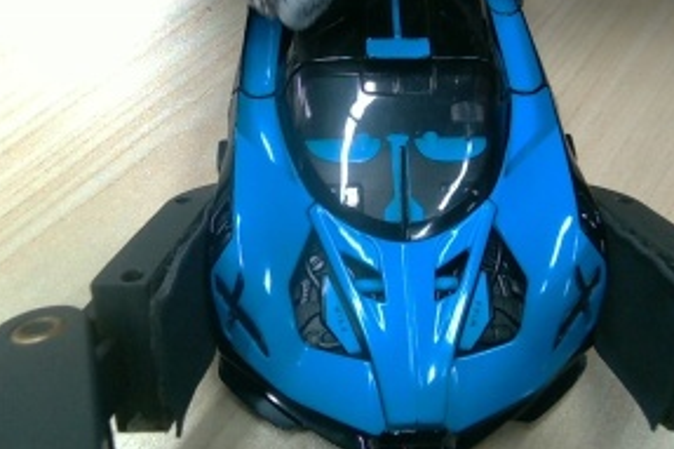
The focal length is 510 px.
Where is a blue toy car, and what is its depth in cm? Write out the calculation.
Pixel: (407, 273)
Opposite edges: (209, 279), (570, 155)
Span in pixels = sqrt((570 - 209)^2 + (279 - 155)^2) = 382 px
Actual span ≈ 6.0 cm
Depth = focal length * actual span / span in pixels = 510 * 6.0 / 382 = 8.0 cm
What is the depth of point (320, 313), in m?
0.08
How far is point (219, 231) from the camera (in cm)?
7.8
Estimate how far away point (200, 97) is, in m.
0.13
